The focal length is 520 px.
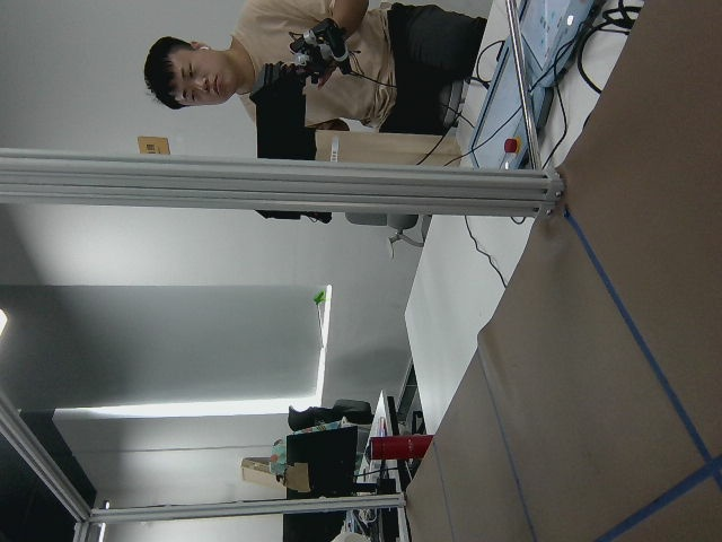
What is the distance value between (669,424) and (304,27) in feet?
4.745

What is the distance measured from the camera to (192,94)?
1.542 metres

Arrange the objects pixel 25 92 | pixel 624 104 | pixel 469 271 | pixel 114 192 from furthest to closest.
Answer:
pixel 25 92 > pixel 469 271 > pixel 114 192 > pixel 624 104

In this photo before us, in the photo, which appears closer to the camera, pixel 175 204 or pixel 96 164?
pixel 96 164

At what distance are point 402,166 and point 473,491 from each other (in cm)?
70.0

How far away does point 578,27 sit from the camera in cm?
80.1

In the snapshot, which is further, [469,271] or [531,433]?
[469,271]

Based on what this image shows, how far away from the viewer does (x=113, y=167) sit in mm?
605

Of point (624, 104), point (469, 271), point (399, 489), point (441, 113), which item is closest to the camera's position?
point (624, 104)

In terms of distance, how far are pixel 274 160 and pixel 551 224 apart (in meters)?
0.392

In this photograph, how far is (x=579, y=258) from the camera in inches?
26.35

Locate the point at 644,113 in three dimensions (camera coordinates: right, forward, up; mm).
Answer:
(298, 549, 164)

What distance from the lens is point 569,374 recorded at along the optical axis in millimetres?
693

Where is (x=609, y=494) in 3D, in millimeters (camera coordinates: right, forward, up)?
(288, 605, -261)

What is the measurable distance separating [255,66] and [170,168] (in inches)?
43.34

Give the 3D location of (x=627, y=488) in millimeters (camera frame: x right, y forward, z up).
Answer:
(293, 573, -241)

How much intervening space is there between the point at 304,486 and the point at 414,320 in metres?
1.011

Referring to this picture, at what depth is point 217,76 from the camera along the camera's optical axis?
4.987ft

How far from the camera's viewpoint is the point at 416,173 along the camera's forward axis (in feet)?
2.181

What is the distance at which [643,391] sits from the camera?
54.9 cm

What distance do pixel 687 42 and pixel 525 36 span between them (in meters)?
0.540

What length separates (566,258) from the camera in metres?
0.700

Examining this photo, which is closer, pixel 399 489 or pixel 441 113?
pixel 441 113
